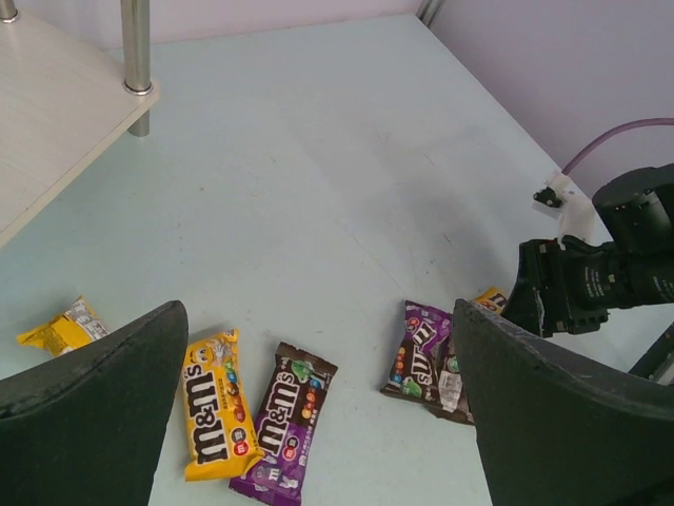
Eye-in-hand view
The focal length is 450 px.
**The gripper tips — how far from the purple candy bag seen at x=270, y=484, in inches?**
The fingertips are 11.4 in from the purple candy bag seen at x=270, y=484.

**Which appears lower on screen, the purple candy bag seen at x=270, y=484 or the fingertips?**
The purple candy bag seen at x=270, y=484 is lower in the photo.

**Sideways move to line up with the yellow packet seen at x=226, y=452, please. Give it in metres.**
It's 0.078 m to the left.

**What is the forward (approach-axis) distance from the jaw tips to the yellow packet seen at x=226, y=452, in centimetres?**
2.9 cm.

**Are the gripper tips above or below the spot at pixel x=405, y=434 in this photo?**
In the photo, the gripper tips are above the spot at pixel x=405, y=434.

